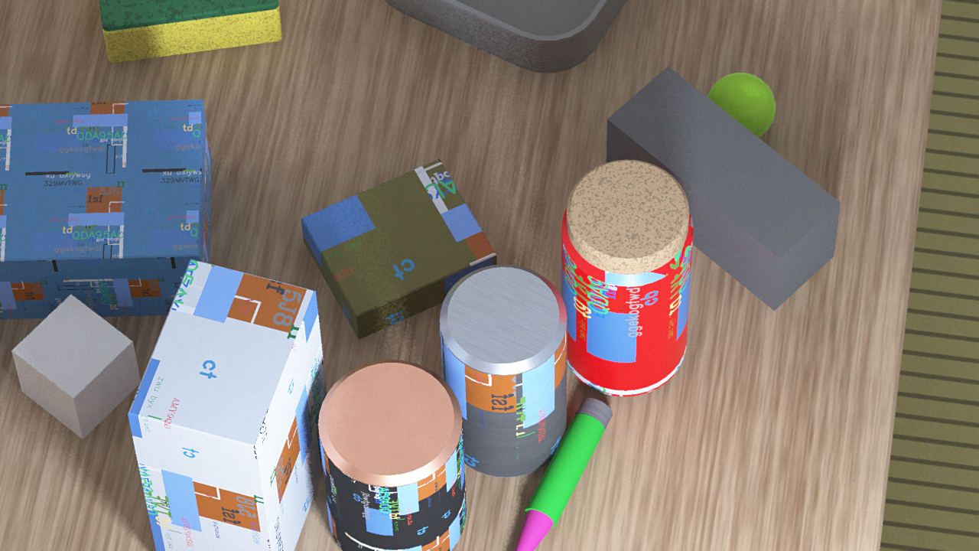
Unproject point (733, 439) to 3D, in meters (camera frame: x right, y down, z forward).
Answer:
(0.132, 0.089, 2.009)

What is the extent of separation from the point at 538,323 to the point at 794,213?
0.614 feet

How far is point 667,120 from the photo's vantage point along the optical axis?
204.8 cm

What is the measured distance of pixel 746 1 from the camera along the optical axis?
7.076 feet

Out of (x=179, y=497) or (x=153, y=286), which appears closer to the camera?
(x=179, y=497)

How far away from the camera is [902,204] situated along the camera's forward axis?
6.838 feet

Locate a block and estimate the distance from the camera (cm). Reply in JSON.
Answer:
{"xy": [730, 187], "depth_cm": 202.5}

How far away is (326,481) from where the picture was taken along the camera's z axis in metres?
1.923

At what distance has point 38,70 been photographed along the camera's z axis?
214.0 cm

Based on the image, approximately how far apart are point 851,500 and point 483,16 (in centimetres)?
35.7

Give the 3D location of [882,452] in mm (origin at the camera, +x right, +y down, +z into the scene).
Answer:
(213, 96, 2003)

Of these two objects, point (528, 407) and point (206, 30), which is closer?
point (528, 407)

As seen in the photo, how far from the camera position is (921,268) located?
2913mm

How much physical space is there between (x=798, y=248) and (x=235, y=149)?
332mm

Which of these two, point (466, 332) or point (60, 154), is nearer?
point (466, 332)

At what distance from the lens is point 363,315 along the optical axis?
2025mm

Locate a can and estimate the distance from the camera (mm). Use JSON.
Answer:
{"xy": [506, 367], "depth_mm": 1896}

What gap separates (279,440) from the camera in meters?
1.872

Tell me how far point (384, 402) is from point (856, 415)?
0.280 m
